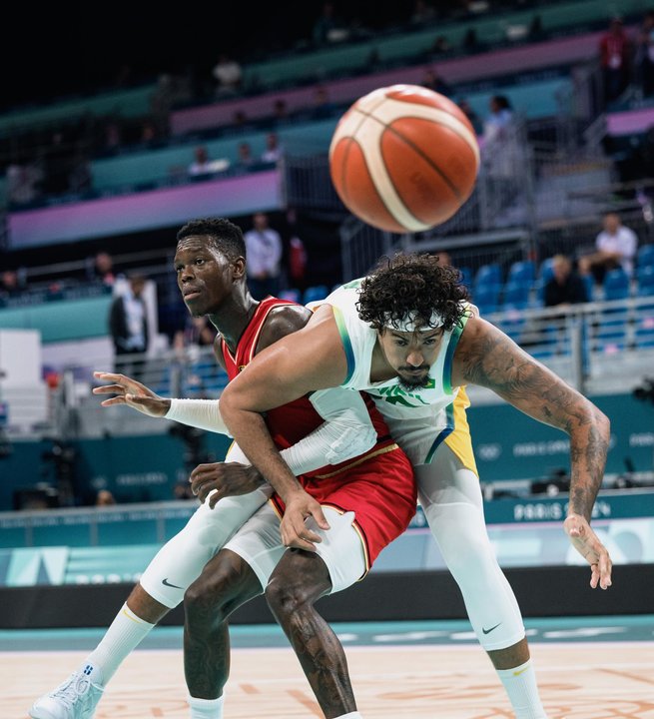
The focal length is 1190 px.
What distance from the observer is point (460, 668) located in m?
6.02

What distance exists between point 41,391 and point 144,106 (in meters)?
10.4

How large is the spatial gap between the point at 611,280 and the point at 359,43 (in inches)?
429

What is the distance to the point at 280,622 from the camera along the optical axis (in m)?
3.46

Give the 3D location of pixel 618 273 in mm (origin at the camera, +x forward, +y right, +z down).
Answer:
(12125, 2980, -883)

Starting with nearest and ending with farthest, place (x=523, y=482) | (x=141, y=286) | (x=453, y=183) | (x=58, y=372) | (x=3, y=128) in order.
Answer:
(x=453, y=183) → (x=523, y=482) → (x=141, y=286) → (x=58, y=372) → (x=3, y=128)

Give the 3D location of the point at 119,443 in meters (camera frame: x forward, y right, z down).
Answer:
(13.40, -2.35, 0.95)

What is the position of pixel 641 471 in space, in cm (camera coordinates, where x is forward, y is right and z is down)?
(1041, 276, 99)

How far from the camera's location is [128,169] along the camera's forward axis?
2078 centimetres

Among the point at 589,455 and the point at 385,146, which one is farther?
the point at 385,146

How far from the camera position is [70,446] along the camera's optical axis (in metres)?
13.7

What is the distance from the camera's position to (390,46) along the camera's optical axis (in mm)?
21281

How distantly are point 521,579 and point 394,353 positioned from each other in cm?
473

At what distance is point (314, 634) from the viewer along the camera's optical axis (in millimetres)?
3350

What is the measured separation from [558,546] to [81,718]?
4.75m

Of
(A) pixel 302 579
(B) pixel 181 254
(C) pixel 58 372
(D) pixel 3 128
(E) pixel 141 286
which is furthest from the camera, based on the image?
(D) pixel 3 128

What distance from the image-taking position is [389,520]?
3.82 meters

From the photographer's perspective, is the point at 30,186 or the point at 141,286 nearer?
the point at 141,286

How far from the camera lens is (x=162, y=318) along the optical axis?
17.5 m

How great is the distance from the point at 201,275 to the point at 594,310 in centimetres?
755

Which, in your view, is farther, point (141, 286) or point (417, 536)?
point (141, 286)

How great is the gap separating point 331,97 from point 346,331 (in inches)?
687

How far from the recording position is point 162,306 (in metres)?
17.5
